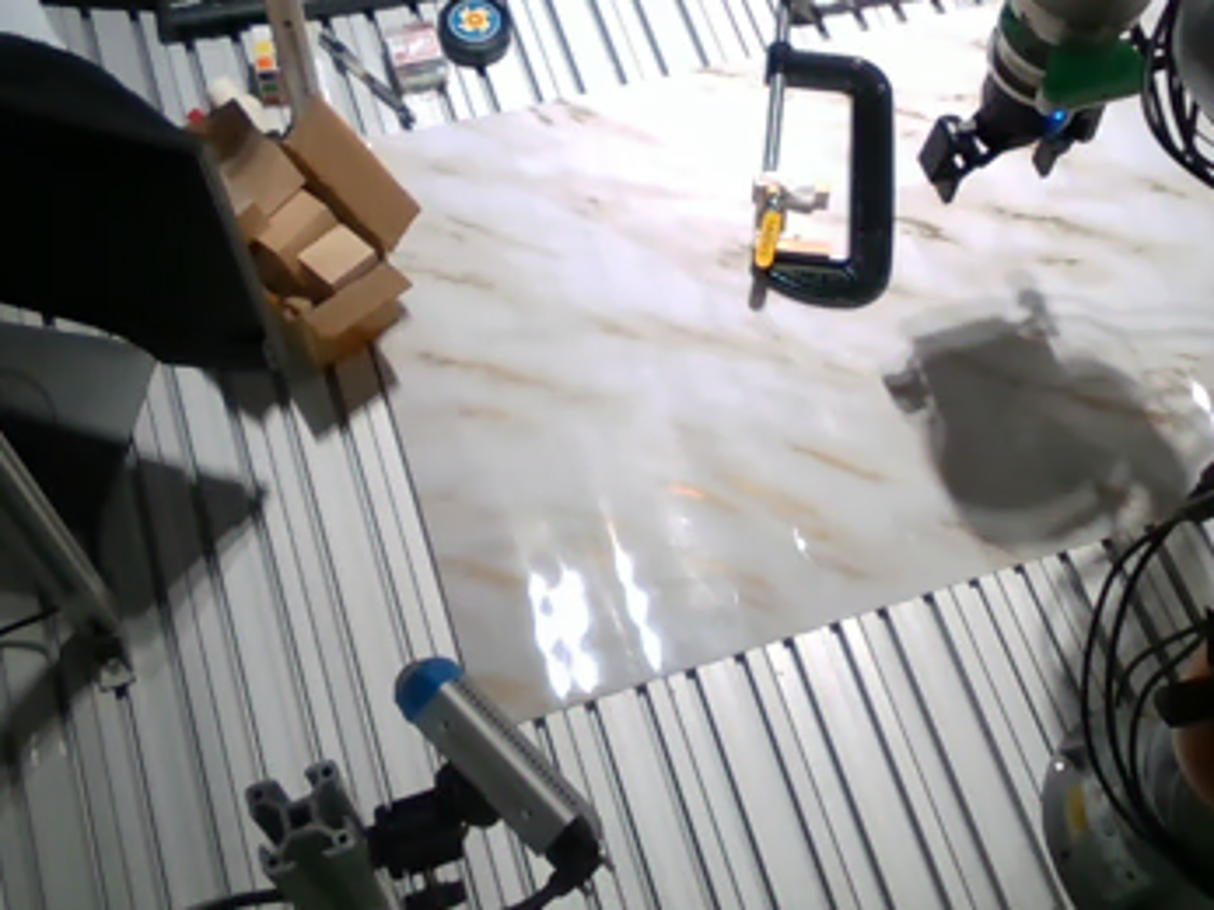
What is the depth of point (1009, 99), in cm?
119.7
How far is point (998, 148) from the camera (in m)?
1.26
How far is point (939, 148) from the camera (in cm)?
125.2
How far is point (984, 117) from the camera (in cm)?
123.6
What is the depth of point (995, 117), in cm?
122.2
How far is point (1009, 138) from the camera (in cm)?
124.8
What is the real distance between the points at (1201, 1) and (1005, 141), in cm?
37.4
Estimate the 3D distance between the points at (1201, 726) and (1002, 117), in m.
0.49
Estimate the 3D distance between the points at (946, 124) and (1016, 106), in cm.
6.3
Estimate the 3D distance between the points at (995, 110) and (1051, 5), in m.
0.15
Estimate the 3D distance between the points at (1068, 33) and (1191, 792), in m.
0.51
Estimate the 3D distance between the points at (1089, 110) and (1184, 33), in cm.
37.6
